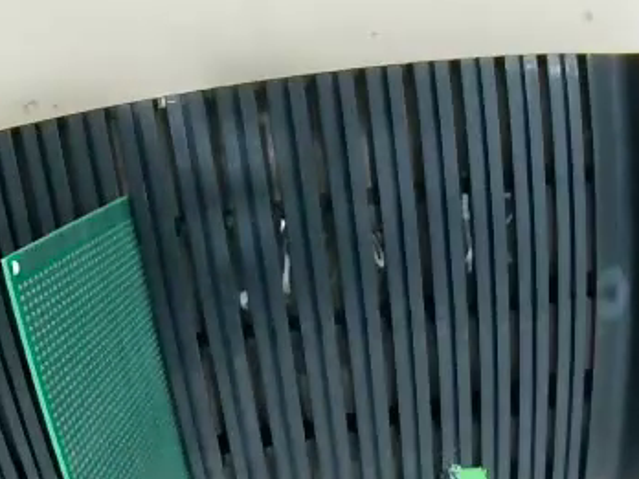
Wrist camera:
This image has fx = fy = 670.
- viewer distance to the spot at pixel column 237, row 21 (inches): 8.6
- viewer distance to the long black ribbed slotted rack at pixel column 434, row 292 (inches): 8.9
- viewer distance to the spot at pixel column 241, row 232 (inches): 8.4
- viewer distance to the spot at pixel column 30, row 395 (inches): 8.5
